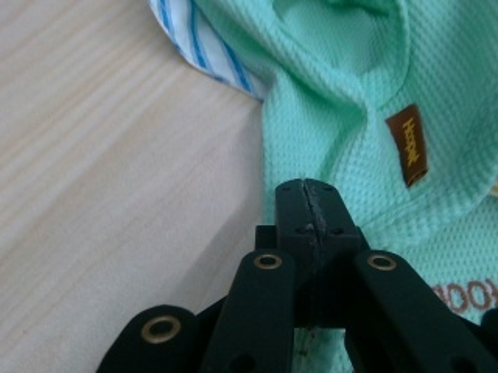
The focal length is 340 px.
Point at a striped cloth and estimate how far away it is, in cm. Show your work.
Pixel: (204, 42)
Edges: (189, 63), (219, 37)
Span in pixels = sqrt((219 - 189)**2 + (63 - 37)**2) = 40 px
True span ~ 1.8 cm
Depth = focal length * true span / span in pixels = 340 * 1.8 / 40 = 15.3 cm
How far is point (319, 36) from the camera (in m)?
0.145
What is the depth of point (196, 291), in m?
0.109
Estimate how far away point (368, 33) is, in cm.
14.9
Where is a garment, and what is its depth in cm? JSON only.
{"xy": [458, 70], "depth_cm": 13.0}
